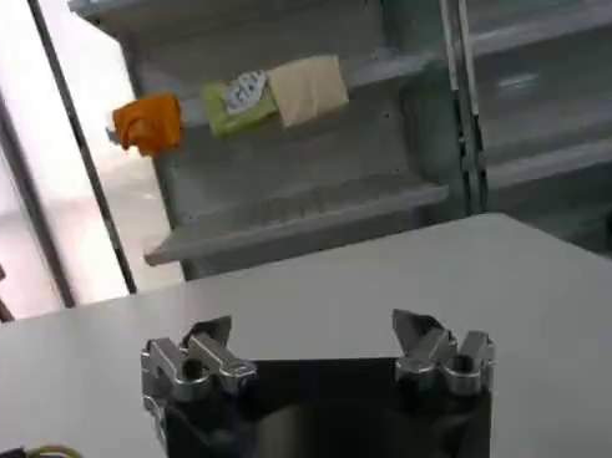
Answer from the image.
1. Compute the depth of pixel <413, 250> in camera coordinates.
The depth is 57.7 cm.
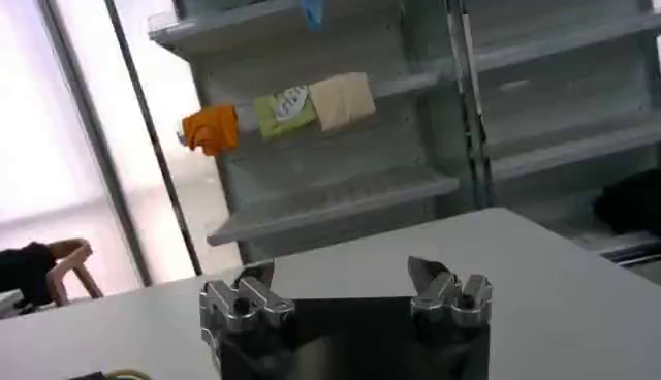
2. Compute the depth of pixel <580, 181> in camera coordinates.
The depth is 150.4 cm.
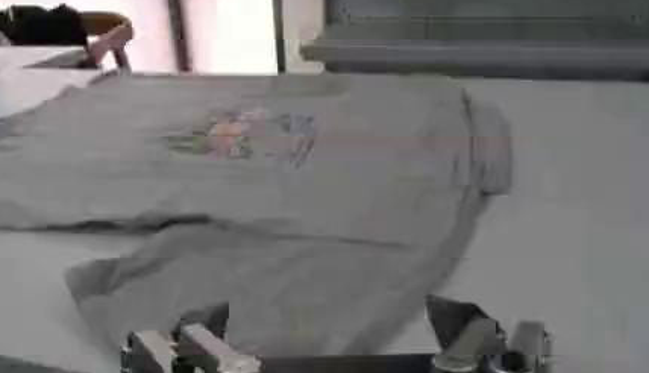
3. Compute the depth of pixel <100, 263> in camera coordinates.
The depth is 30.1 cm.
